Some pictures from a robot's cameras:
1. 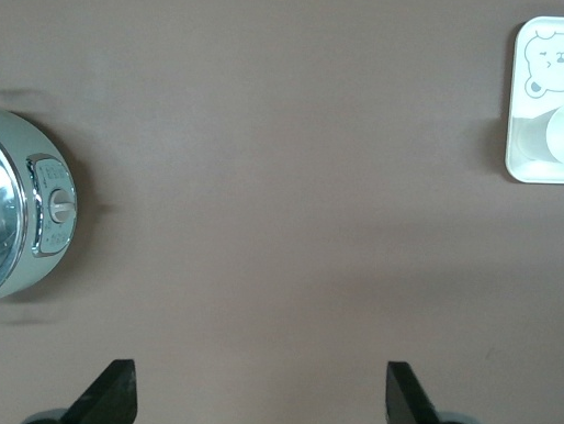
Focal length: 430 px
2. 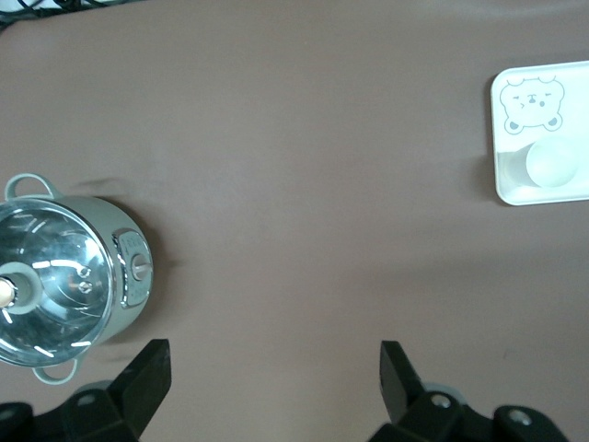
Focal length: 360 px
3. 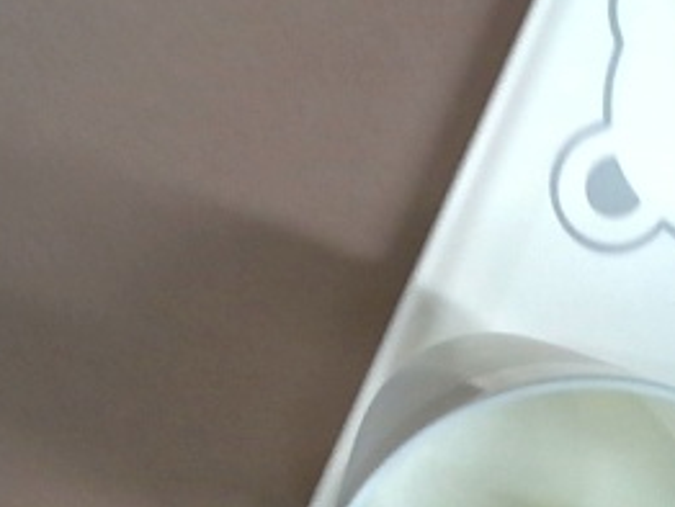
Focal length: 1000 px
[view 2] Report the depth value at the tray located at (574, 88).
Approximately 576 millimeters.
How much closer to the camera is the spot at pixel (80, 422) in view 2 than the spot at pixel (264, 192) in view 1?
498 millimeters.
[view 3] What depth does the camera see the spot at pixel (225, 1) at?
Approximately 231 millimeters.
